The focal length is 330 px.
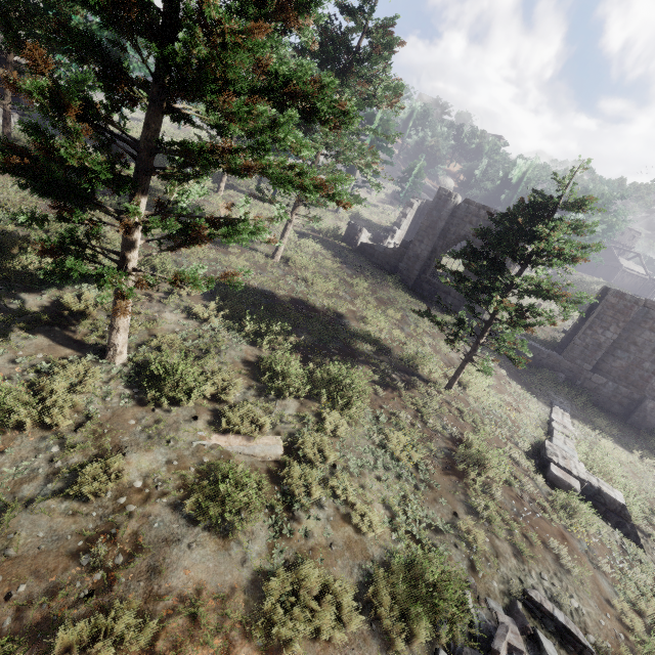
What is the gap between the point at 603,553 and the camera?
8727 mm

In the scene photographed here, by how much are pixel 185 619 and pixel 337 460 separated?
3.91 metres

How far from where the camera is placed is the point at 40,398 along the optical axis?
6.06 meters

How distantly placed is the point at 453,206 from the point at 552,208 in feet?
34.4

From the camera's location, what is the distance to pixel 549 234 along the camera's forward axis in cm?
904

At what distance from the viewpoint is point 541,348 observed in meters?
18.9

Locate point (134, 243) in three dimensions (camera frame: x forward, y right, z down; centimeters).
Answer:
(650, -383, -168)

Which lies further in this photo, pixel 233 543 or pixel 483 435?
pixel 483 435

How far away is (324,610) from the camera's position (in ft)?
15.8

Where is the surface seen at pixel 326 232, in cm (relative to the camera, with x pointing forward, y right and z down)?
(2373, -4, -686)

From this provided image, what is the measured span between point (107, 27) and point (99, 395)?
606 centimetres

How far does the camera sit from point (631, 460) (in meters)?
14.3

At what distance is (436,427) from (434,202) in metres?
14.9

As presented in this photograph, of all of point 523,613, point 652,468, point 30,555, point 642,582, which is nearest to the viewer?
point 30,555

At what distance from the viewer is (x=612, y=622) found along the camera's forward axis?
6.99m

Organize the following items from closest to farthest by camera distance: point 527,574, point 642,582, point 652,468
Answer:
1. point 527,574
2. point 642,582
3. point 652,468

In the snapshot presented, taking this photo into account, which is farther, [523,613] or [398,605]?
[523,613]

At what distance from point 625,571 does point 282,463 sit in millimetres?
9509

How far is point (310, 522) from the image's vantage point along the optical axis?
20.2 ft

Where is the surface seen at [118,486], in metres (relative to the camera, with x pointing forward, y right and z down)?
(5.27, -3.37, 2.56)

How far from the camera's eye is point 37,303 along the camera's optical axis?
8023 mm

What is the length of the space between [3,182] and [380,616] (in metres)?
19.0

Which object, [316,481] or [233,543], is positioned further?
[316,481]
